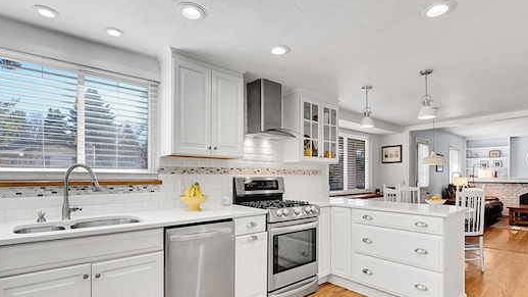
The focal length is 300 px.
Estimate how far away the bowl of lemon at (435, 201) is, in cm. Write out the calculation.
Opposite edges: (425, 201), (445, 201)
True size ≈ 31.0 cm
Size in the image = 445 - 425 = 20 px
Distance from the camera = focal length × true size / size in the image = 300 × 31.0 / 20 = 465.0 cm
